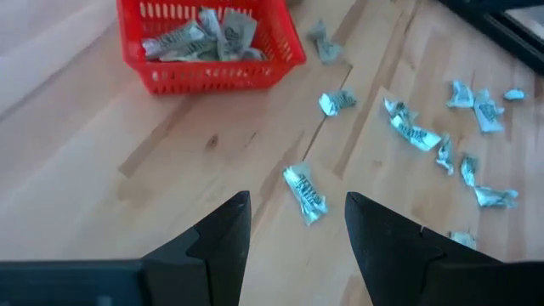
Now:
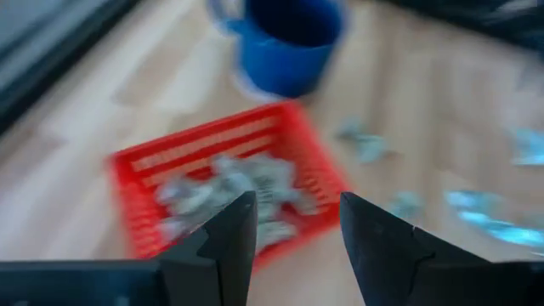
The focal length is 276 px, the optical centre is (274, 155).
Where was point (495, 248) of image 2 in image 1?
[407, 150]
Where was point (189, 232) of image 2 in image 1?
[166, 54]
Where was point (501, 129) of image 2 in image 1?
[443, 79]
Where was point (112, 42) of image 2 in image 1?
out of view
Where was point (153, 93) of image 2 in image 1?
out of view
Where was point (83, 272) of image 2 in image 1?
on the gripper
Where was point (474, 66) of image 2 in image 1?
[439, 30]
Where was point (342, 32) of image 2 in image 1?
out of view
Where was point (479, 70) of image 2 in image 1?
[442, 33]
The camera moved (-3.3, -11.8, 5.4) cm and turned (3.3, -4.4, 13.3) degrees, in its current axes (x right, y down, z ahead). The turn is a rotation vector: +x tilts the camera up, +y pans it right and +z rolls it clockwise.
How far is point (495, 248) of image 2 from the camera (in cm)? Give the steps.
Match in image 1: (407, 150)
Lens distortion: small
Corrected for the turn = (407, 150) rotated by (-3.3, 4.4, -13.3) degrees = (430, 132)
Shift in y = 132 − 248 = -116 px
Pixels from centre = 132 − 155 = -23 px
Depth = (focal length × move down − pixels from centre × move ahead) ÷ shift = (276 × (-11.8) − (-23) × 5.4) ÷ (-116) = (-3256.8 − (-124.2)) ÷ (-116) = -3132.6 ÷ (-116) = 27.0 cm
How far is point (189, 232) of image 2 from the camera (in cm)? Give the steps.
Match in image 1: (166, 54)
Lens distortion: small
Corrected for the turn = (166, 54) rotated by (-3.3, 4.4, -13.3) degrees = (174, 98)
Shift in y = 98 − 232 = -134 px
Pixels from centre = 98 − 155 = -57 px
Depth = (focal length × move down − pixels from centre × move ahead) ÷ shift = (276 × (-11.8) − (-57) × 5.4) ÷ (-134) = (-3256.8 − (-307.8)) ÷ (-134) = -2949 ÷ (-134) = 22.0 cm
